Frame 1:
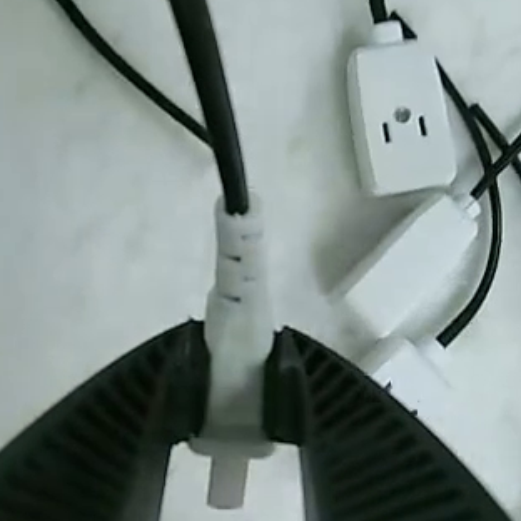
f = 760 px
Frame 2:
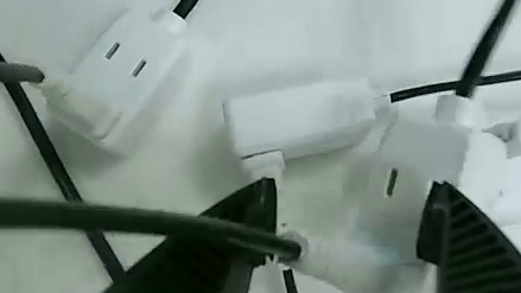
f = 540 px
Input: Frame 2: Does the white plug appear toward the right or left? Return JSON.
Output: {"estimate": "left"}
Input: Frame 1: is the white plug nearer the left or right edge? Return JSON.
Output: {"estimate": "right"}
